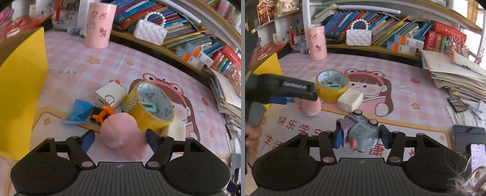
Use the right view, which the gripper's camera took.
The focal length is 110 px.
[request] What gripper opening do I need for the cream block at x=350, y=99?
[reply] approximately 4.8 cm
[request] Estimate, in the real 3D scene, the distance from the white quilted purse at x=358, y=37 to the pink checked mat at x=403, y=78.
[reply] approximately 30.1 cm
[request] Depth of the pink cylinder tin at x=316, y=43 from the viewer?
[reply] approximately 43.0 cm
